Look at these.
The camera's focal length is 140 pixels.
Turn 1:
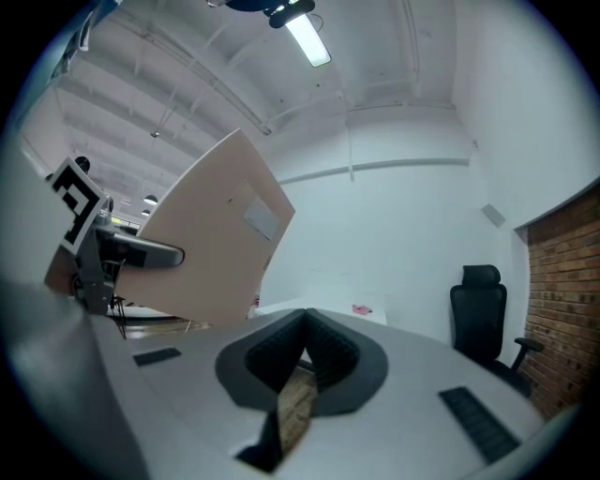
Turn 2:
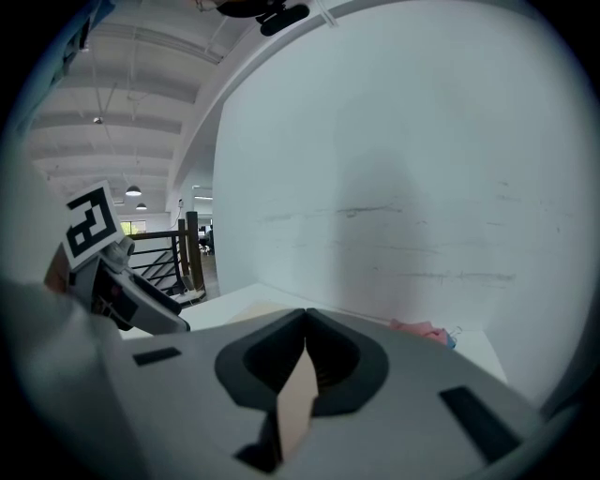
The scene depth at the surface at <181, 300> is 162 cm.
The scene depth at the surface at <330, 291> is 42 cm.
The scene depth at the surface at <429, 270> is 26 cm.
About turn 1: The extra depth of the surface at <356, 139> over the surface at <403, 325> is 53 cm.
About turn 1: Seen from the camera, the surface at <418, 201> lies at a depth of 103 cm.
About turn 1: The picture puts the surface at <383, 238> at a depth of 113 cm.
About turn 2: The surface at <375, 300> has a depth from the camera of 33 cm.
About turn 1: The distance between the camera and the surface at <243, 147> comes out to 22 cm.
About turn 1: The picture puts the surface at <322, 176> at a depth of 158 cm.
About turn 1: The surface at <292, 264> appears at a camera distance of 152 cm.
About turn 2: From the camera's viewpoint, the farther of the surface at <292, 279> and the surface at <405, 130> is the surface at <292, 279>.
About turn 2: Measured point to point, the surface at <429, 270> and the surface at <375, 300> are 16 cm apart.
